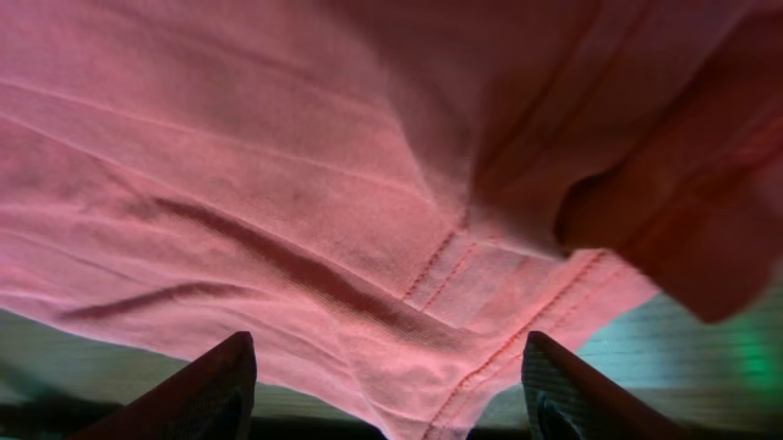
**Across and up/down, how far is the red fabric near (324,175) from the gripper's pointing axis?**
0.017 meters left / 0.037 meters up

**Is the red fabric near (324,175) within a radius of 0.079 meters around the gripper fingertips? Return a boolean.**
True

